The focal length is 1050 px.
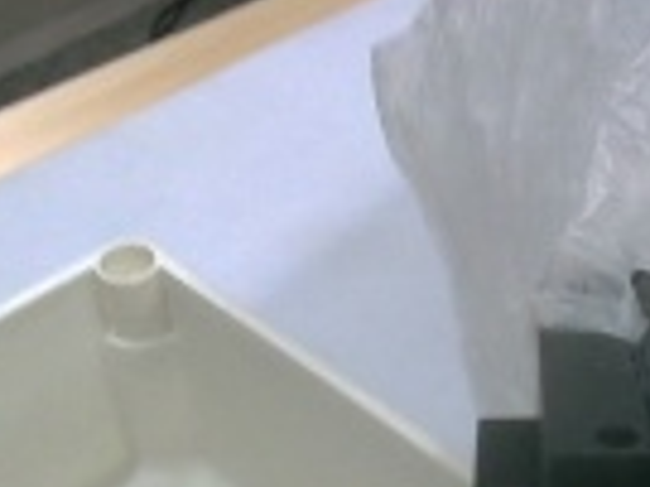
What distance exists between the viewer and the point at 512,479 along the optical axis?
3.37 inches

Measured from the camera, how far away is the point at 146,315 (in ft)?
1.062

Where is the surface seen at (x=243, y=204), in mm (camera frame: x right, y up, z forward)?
(-32, 16, 468)

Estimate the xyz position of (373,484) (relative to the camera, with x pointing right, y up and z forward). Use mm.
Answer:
(14, -66, 285)

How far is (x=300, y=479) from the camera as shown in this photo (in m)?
0.314

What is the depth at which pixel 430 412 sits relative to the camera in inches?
14.65

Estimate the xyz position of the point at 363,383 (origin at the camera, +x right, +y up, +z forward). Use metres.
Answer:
(0.016, -0.051, 0.385)

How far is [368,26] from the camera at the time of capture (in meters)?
0.585

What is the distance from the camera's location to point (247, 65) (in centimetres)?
55.5

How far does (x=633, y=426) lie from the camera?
83 mm

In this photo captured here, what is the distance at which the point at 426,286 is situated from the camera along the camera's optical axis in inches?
16.71

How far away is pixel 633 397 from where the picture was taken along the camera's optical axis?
8.8 centimetres
